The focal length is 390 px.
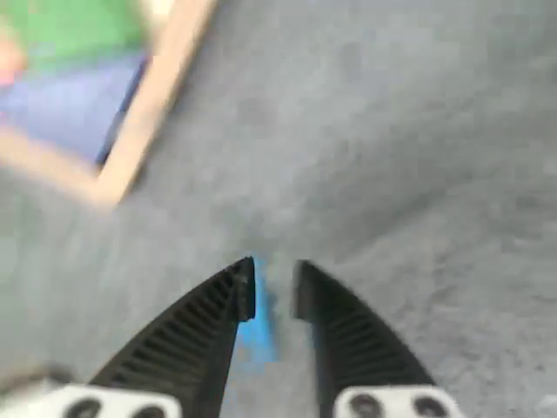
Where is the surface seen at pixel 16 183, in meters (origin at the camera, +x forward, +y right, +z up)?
(0.147, -0.095, 0.008)

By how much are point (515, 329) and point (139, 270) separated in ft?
0.535

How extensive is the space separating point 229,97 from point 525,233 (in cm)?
12.3

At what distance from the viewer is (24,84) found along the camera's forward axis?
127 millimetres

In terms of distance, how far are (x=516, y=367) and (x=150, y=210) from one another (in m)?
0.177

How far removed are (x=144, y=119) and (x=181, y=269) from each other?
64mm

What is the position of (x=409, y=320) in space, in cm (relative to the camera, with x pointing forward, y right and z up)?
(17.1, 5.9, -5.0)

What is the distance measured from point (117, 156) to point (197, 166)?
27mm

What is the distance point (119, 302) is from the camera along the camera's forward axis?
0.556 ft

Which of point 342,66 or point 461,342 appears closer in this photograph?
point 342,66

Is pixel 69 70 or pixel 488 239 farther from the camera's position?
pixel 488 239

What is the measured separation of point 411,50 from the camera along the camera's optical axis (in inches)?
4.97

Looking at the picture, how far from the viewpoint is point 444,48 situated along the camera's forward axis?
0.414 ft

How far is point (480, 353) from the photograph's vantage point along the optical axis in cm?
17.9

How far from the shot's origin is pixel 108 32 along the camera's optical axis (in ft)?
0.375

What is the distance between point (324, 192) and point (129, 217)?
75 millimetres

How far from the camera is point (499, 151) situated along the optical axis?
0.140 m

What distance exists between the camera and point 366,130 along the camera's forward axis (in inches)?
5.40

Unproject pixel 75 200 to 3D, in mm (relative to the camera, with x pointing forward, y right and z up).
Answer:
(149, -74, 1)

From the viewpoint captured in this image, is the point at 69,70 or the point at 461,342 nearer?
the point at 69,70

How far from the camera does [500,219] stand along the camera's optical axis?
15.1 cm
